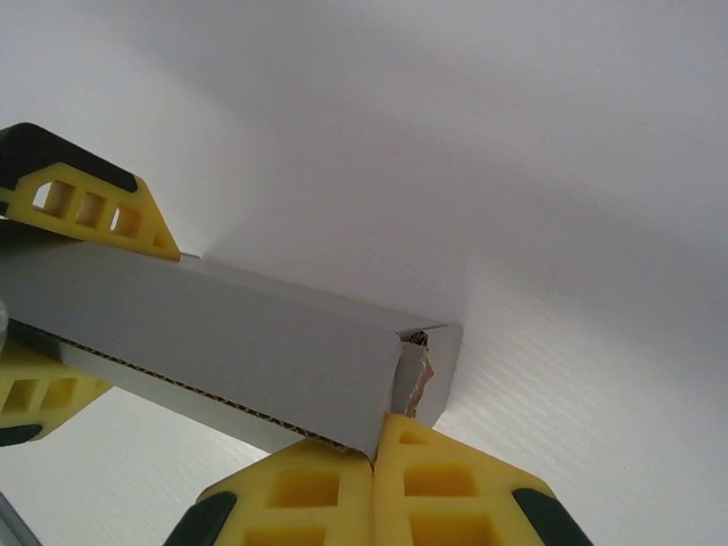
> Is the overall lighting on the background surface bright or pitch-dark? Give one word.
Bright
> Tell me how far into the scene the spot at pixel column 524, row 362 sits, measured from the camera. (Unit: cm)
18.6 centimeters
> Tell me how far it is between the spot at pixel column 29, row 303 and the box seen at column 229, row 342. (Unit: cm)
6.1 centimeters
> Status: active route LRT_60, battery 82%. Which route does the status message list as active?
The active route is LRT_60.
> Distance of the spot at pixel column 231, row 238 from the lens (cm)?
24.0 centimeters
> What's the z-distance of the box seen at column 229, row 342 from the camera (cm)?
9.0 centimeters
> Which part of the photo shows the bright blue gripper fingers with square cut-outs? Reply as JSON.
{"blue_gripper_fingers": null, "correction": "The gripper fingers with cut-outs are yellow, not blue; they are at the bottom and left of the photo."}
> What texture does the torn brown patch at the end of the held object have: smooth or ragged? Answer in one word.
Ragged
